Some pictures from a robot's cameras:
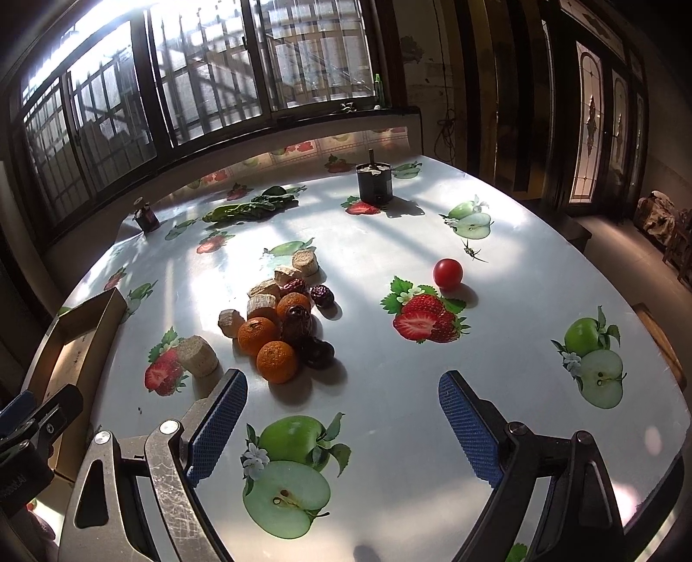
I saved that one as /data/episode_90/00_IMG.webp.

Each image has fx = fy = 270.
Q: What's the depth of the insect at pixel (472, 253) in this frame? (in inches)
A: 11.1 in.
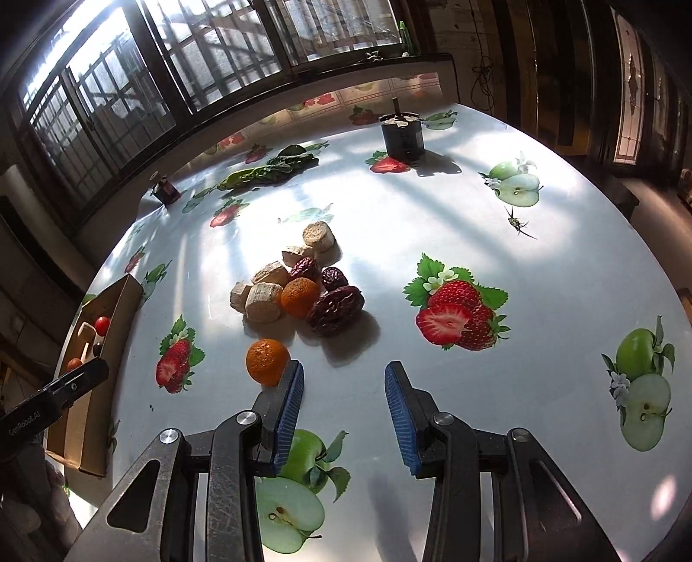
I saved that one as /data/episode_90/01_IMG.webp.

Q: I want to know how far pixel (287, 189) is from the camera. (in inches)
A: 14.4 in.
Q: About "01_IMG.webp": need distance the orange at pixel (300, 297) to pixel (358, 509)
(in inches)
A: 6.0 in.
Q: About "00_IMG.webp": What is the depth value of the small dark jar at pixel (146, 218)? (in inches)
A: 22.1 in.
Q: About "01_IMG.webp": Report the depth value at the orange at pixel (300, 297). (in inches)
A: 7.8 in.
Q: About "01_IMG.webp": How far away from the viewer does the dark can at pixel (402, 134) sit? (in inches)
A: 11.9 in.
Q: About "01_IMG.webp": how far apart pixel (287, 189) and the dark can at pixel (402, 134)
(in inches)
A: 7.3 in.
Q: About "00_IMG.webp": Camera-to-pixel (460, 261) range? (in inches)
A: 10.9 in.
